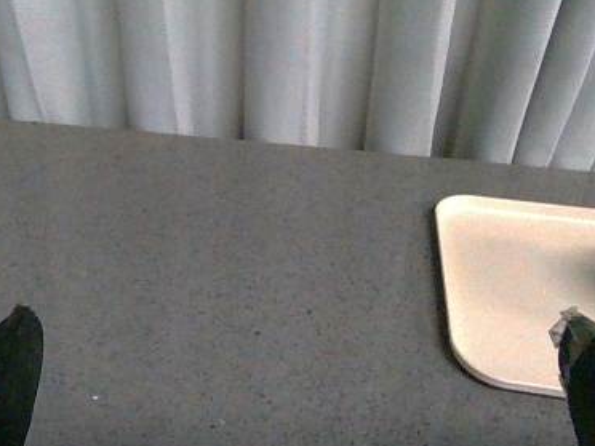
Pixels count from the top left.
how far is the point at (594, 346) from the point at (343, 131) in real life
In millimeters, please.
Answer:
It's about 647 millimeters.
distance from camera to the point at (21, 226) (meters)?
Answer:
That's 0.55 meters.
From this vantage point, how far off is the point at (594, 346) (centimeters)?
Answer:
It's about 9 centimeters away.
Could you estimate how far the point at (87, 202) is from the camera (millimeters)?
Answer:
Close to 590 millimeters.
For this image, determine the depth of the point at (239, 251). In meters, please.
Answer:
Somewhere near 0.54 meters.
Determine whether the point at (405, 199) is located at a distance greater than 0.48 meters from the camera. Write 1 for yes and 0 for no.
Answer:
1
